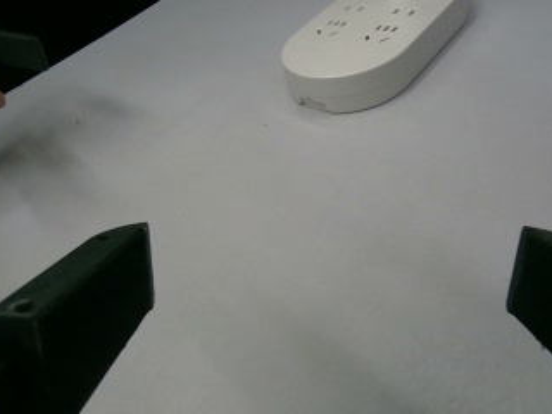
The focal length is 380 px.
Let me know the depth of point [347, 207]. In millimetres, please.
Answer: Close to 211 millimetres.
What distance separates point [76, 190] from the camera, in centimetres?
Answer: The depth is 30.6 centimetres.
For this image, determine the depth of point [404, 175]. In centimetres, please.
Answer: Around 21.3 centimetres.
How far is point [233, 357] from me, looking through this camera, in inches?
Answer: 6.9 inches.
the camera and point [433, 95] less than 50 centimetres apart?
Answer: Yes
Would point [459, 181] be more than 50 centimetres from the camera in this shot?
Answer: No
